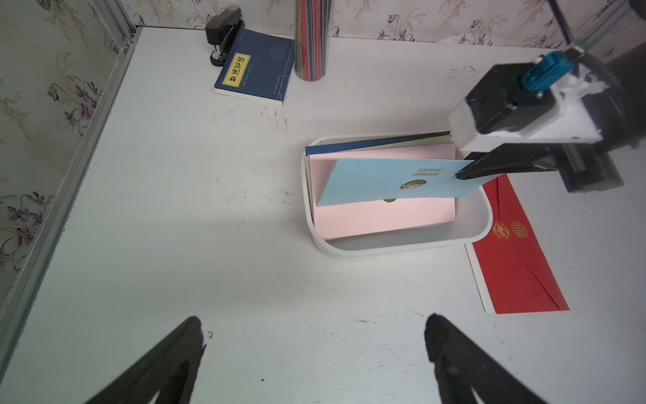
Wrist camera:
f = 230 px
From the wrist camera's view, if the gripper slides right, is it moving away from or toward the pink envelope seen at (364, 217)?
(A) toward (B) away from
(A)

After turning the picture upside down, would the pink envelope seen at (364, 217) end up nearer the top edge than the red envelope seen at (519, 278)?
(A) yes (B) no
(B)

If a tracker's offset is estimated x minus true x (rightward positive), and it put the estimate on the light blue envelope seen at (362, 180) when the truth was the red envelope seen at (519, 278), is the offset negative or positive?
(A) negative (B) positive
(A)

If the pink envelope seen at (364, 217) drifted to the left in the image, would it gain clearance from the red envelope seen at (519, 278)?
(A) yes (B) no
(A)

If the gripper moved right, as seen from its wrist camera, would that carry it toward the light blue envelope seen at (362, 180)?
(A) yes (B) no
(A)

